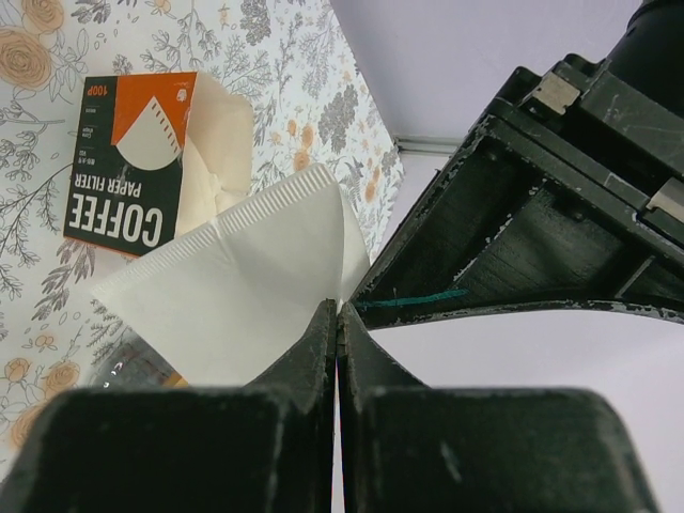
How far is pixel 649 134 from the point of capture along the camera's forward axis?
0.106 m

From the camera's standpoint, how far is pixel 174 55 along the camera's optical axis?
1.304 ft

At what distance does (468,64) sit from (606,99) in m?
0.664

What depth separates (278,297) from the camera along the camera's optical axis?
0.175 m

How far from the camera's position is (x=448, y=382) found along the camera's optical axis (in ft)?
2.462

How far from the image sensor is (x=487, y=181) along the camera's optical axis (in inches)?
5.11

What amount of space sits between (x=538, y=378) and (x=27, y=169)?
28.91 inches

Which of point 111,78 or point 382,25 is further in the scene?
point 382,25

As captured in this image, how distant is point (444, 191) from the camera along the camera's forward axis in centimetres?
13.3

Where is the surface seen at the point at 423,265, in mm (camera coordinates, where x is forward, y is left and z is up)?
(141, -28, -3)

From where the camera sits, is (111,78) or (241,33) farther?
(241,33)

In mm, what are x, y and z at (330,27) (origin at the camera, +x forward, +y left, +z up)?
(604, 14, 335)

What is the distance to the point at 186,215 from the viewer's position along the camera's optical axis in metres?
0.319

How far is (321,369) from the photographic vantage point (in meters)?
0.085

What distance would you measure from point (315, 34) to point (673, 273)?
22.41 inches

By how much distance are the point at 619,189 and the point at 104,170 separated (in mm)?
333

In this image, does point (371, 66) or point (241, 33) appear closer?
point (241, 33)

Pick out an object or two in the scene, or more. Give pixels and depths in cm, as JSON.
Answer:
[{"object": "carton", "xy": [123, 176], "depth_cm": 30.9}, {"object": "filter", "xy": [247, 280], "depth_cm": 17.6}]
